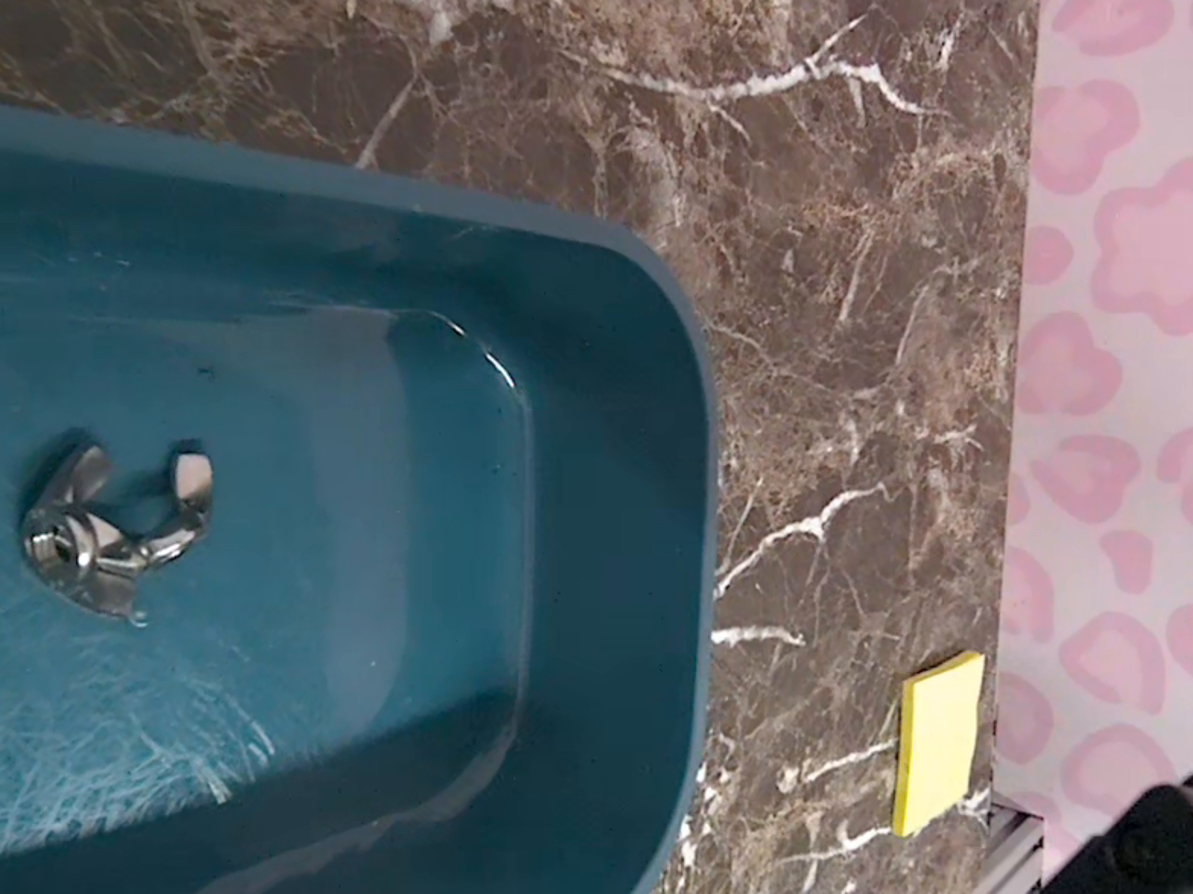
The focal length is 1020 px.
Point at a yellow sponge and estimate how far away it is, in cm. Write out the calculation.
Position in the image: (941, 692)
Opposite edges: (924, 824), (945, 662)
Size in the image = √((945 - 924)² + (824 - 662)²) = 163 px
Physical size ≈ 8.4 cm
Depth = focal length × physical size / size in the image = 1020 × 8.4 / 163 = 52.6 cm
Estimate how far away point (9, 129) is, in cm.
13.8
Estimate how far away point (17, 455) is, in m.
0.201
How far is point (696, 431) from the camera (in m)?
0.262
